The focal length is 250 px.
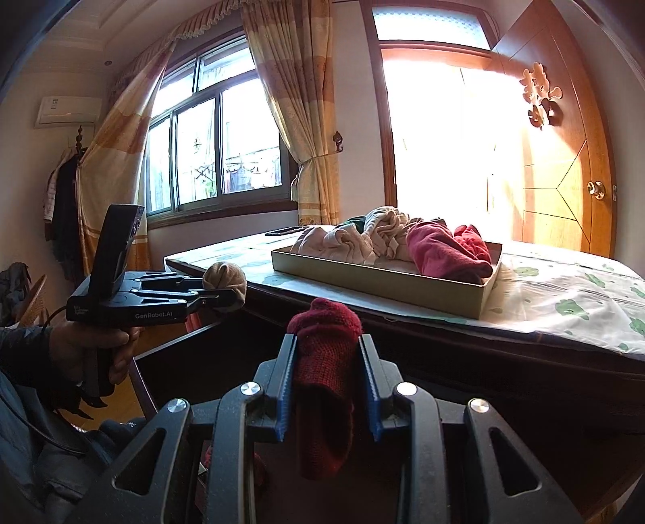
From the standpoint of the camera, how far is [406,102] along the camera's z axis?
2345 millimetres

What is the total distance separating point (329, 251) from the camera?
0.351 metres

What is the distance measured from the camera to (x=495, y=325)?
0.158 meters

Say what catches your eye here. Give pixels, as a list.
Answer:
- window [214, 141]

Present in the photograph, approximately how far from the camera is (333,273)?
0.292 metres

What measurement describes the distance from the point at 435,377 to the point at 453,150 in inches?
122.07

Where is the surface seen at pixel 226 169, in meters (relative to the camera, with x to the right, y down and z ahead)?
(-0.721, -0.790, 1.582)

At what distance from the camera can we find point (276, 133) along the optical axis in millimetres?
1398

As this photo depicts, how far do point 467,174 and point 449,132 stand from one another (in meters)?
0.567

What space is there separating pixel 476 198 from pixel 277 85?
8.273 feet

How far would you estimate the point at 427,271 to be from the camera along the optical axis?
0.242 metres

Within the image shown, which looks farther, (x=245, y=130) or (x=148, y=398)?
(x=245, y=130)

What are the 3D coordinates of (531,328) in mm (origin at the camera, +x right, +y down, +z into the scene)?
(164, 40, 143)

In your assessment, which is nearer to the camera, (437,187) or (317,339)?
(317,339)

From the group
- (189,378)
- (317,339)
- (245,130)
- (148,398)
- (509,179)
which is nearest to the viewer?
(317,339)

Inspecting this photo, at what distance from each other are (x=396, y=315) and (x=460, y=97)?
130.77 inches

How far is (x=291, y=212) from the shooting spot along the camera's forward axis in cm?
140.3

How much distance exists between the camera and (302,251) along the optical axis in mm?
373
